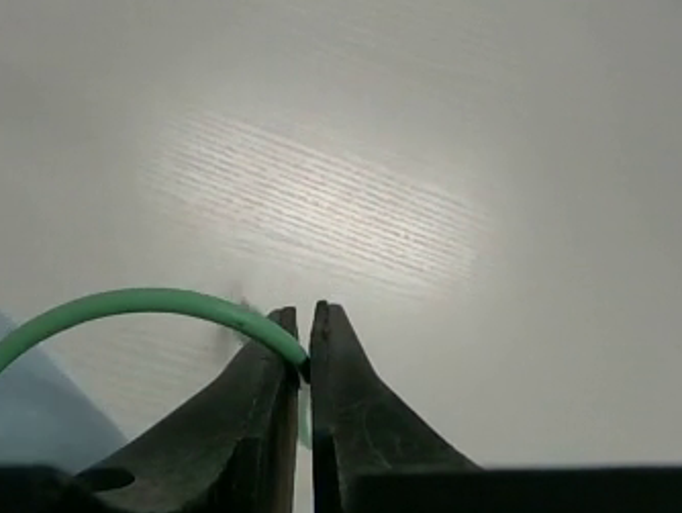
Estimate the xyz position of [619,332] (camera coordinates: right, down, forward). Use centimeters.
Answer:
(14.7, 4.0, 42.8)

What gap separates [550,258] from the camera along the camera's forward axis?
0.421 meters

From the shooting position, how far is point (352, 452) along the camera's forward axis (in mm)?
82

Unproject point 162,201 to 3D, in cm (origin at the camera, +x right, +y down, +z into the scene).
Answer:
(-8.1, -2.5, 36.6)

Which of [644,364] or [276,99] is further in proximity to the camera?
[644,364]

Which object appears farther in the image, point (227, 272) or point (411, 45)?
point (411, 45)

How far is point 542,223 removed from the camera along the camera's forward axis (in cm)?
42.1

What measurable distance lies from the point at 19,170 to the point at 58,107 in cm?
3.3

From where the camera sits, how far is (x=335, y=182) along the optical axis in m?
0.391

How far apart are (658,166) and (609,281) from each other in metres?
0.074

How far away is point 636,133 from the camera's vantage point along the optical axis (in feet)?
1.462

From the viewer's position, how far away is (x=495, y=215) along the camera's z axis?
1.358 feet

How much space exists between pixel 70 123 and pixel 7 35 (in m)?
0.048

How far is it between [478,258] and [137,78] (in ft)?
0.615

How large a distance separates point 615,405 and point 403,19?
228 mm

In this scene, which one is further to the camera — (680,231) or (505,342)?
(680,231)

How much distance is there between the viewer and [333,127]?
1.292ft

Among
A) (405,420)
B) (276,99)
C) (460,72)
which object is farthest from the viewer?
(460,72)

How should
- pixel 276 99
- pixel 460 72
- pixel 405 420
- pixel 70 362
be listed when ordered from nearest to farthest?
pixel 405 420, pixel 70 362, pixel 276 99, pixel 460 72

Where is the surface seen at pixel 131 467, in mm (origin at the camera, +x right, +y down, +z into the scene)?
(-20, 20, 77)

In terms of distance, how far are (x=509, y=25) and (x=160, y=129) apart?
0.196 m

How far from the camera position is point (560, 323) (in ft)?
1.372

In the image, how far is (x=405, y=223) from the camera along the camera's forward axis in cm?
39.9
